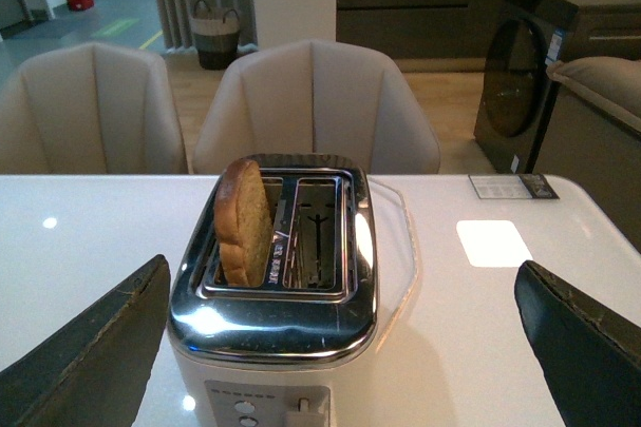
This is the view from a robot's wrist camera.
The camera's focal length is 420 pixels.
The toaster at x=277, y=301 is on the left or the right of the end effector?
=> left
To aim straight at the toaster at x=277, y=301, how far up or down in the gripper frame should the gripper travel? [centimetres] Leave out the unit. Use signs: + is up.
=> -14.7
